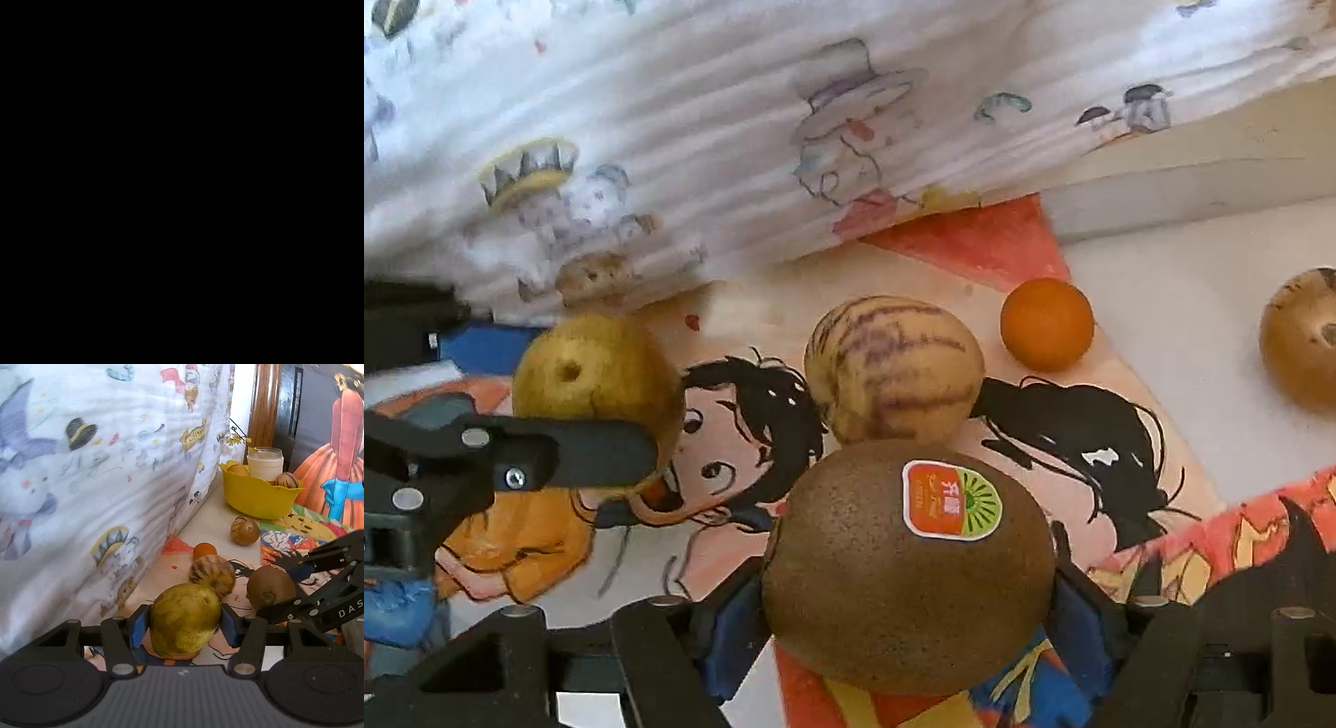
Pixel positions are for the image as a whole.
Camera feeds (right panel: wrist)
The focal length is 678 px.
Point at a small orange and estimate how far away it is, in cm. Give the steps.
Position in the image: (1046, 323)
Endpoints: (999, 325), (1095, 325)
Apparent size = 1095 − 999 = 96 px
True size ≈ 3.3 cm
Distance from the camera = focal length × true size / apparent size = 678 × 3.3 / 96 = 23.3 cm
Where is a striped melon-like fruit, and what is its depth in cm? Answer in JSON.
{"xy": [893, 370], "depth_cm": 19.0}
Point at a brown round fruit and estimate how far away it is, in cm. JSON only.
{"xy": [1326, 353], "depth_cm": 18.9}
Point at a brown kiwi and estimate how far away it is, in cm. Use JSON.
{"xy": [907, 568], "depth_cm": 11.6}
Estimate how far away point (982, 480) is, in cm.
12.9
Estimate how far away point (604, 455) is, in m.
0.162
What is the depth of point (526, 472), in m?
0.140
